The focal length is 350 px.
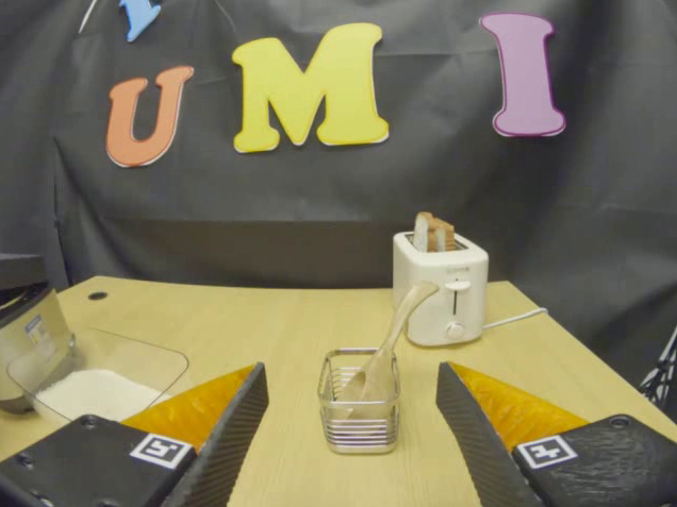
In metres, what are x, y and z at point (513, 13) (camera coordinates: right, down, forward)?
(0.358, -0.558, 0.490)

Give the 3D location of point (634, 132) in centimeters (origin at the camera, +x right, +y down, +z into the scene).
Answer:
(62.0, -28.3, 49.4)

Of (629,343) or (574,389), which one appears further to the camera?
(629,343)

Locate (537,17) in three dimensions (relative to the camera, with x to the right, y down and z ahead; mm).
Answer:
(408, -550, 477)

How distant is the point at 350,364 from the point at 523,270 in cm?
53.5

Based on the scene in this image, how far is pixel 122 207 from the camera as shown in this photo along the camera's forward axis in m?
0.85

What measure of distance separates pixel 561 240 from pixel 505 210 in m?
0.15

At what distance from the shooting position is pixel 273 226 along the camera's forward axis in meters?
0.77

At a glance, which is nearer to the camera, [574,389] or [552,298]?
[574,389]

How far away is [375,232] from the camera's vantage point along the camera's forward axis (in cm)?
72.2

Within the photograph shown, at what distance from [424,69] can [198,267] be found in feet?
2.46

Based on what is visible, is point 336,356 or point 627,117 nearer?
point 336,356

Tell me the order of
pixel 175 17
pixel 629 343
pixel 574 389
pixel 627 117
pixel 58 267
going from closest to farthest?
pixel 574 389
pixel 627 117
pixel 629 343
pixel 175 17
pixel 58 267

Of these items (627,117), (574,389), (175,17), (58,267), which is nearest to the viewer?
(574,389)

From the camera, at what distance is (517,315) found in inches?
22.68

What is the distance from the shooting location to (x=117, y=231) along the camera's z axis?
2.930 feet

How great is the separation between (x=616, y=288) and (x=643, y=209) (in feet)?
0.67

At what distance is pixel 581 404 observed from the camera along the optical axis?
305mm

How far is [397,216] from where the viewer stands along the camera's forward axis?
0.70 m

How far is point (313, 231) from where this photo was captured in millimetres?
750

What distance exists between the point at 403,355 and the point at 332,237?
0.35 meters

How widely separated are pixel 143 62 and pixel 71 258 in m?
0.78

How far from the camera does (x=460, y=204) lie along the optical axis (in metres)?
0.66
